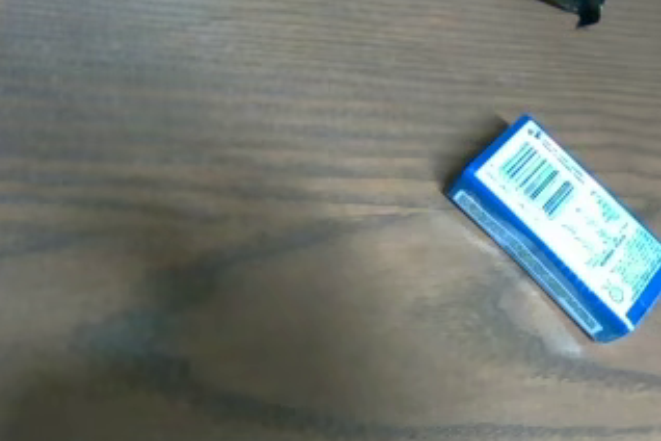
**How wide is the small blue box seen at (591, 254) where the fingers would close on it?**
1.6 in

